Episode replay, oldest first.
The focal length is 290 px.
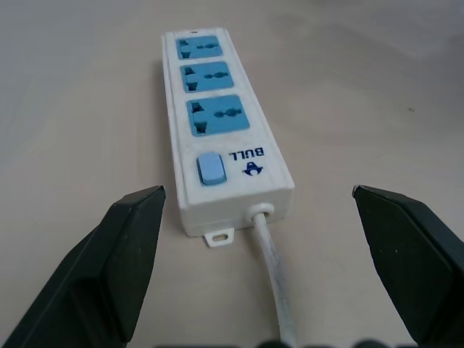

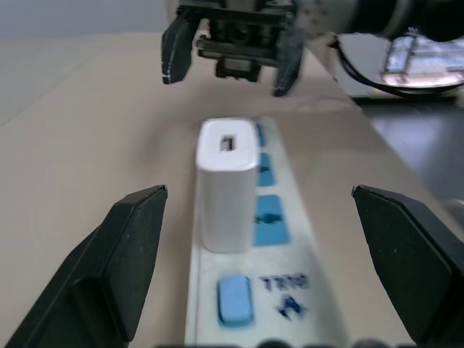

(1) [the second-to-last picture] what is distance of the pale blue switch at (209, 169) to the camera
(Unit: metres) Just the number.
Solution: 0.139
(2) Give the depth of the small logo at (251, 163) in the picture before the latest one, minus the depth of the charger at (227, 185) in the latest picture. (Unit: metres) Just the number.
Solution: 0.030
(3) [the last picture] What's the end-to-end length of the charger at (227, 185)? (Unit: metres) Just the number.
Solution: 0.064
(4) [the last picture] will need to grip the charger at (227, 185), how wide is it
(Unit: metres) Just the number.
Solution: 0.024
